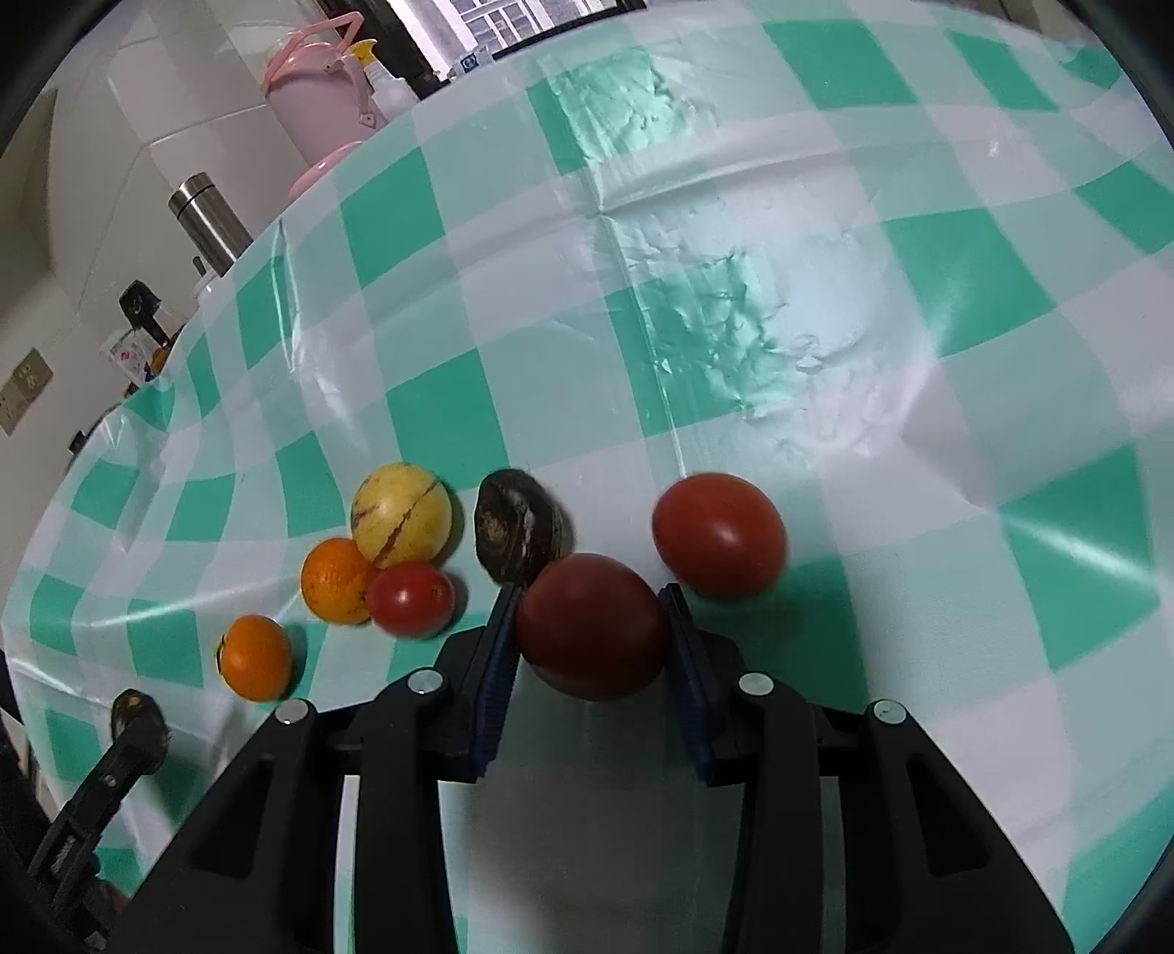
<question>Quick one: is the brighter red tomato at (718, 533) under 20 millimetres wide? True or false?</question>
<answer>False.</answer>
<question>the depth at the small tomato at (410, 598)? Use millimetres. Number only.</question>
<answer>146</answer>
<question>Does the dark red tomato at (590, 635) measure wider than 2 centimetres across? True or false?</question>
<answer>True.</answer>
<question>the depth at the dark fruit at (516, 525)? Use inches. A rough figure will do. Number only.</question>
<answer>6</answer>
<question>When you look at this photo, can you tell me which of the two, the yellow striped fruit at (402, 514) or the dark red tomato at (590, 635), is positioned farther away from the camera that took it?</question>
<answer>yellow striped fruit</answer>
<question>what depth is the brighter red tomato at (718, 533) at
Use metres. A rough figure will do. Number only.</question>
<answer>0.11</answer>
